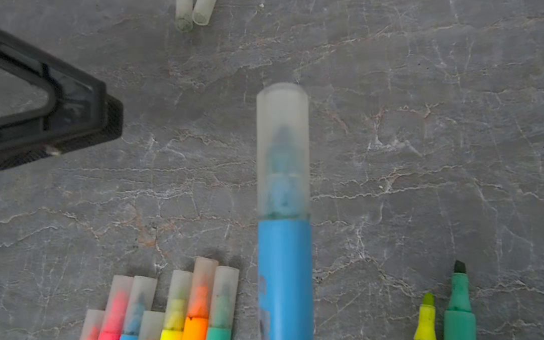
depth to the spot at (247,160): 25.7 cm.
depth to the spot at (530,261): 17.8 cm.
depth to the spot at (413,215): 20.6 cm.
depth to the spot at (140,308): 22.2 cm.
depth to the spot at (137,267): 24.6 cm.
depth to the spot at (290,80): 27.7 cm.
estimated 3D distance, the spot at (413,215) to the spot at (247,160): 12.1 cm.
